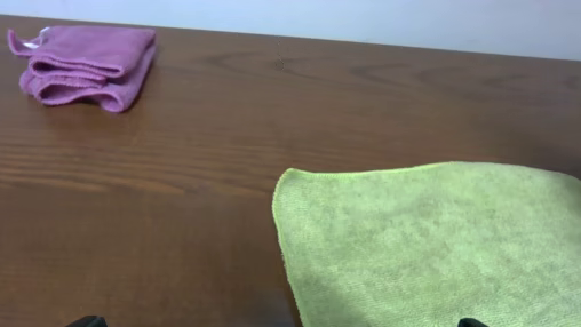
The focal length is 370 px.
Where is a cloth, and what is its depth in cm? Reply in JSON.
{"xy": [89, 61], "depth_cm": 36.6}
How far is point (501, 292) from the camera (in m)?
0.273
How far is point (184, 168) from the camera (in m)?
0.337
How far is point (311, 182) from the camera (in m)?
0.339
